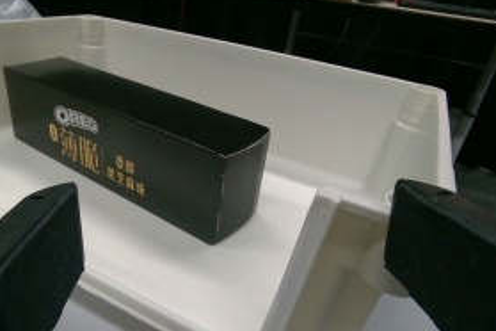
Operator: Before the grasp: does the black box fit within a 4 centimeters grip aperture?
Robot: no
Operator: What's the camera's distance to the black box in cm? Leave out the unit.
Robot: 19.8
